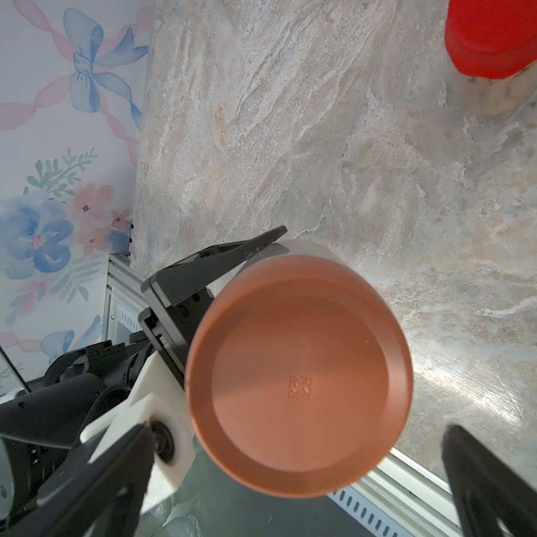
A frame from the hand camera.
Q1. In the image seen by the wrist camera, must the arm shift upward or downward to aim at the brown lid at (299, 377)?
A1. Up.

